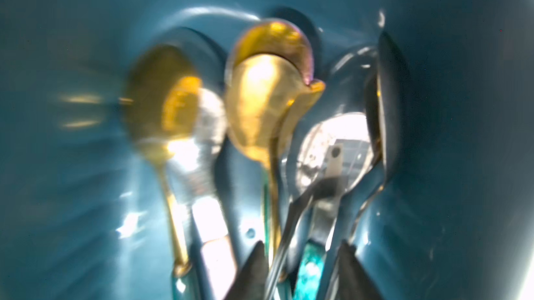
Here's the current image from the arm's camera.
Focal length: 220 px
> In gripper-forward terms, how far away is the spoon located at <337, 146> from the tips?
0.020 m
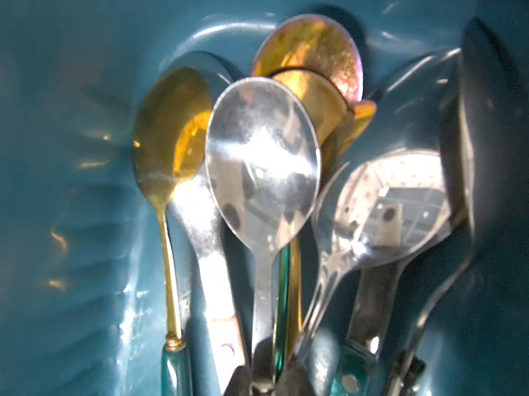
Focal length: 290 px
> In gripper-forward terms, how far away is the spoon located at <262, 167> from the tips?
0.019 m
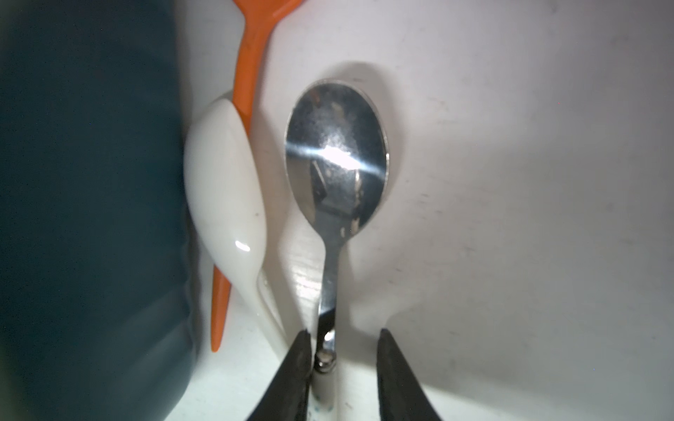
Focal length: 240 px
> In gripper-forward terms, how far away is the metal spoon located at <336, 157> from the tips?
0.010 m
